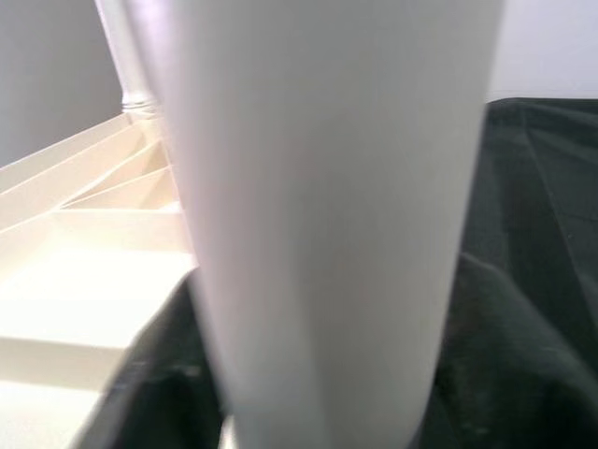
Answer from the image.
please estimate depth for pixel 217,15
4.7 centimetres
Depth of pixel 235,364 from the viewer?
6.1 centimetres
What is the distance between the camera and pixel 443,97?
5.2 centimetres
